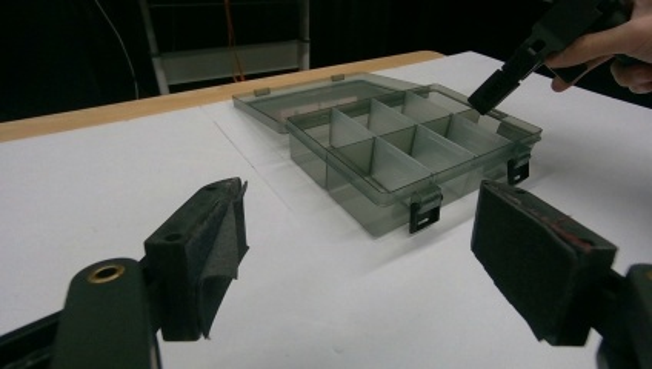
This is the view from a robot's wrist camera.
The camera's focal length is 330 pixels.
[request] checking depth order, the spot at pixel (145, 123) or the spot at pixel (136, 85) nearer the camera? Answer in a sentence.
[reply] When the spot at pixel (145, 123) and the spot at pixel (136, 85) are compared by distance to the camera, the closer is the spot at pixel (145, 123).
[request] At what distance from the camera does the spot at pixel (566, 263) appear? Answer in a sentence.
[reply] The spot at pixel (566, 263) has a depth from the camera of 6.7 cm.
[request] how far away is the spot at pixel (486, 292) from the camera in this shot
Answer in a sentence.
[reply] The depth of the spot at pixel (486, 292) is 20.7 cm.
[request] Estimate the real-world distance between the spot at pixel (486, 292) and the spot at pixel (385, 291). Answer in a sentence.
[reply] In the real scene, the spot at pixel (486, 292) and the spot at pixel (385, 291) are separated by 6.4 cm, point to point.
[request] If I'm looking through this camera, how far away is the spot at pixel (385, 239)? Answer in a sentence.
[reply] From the viewpoint of this photo, the spot at pixel (385, 239) is 24.0 cm away.
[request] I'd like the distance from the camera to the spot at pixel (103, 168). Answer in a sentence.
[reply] The distance between the lens and the spot at pixel (103, 168) is 29.2 cm.
